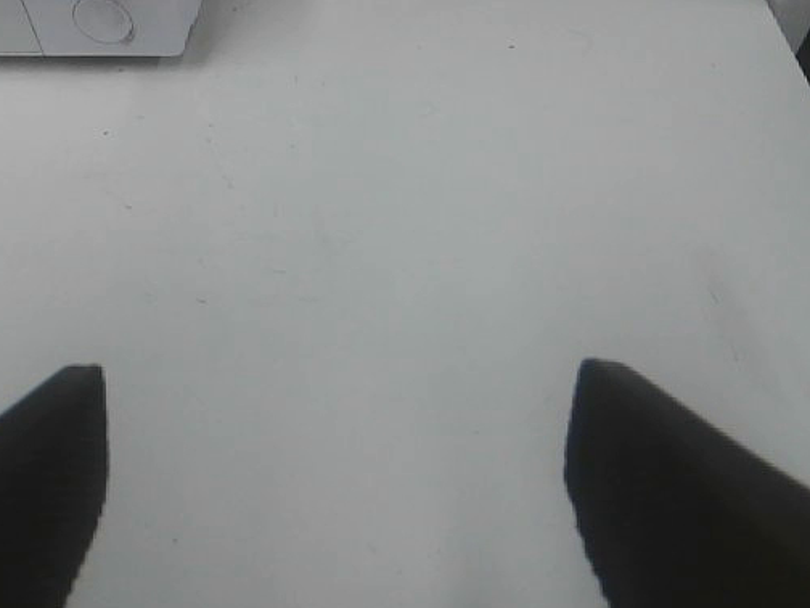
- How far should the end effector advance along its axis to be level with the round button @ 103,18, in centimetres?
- 41.5 cm along the approach axis.
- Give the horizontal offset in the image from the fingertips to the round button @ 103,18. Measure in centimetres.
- It's 13.8 cm left.
